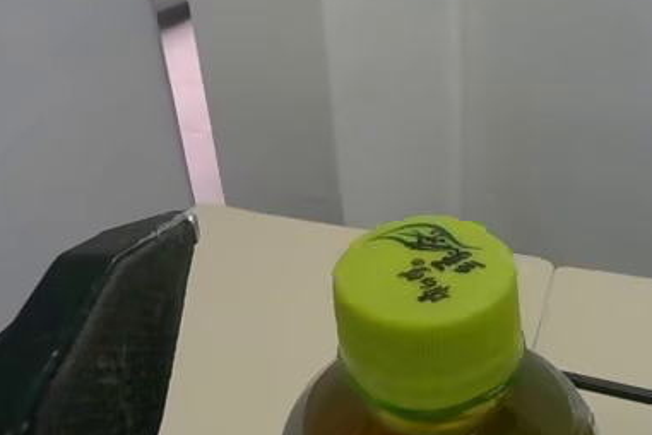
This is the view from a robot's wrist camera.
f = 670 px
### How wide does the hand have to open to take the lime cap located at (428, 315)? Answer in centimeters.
Around 2.8 cm.

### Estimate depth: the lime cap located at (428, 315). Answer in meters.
Around 0.097 m.

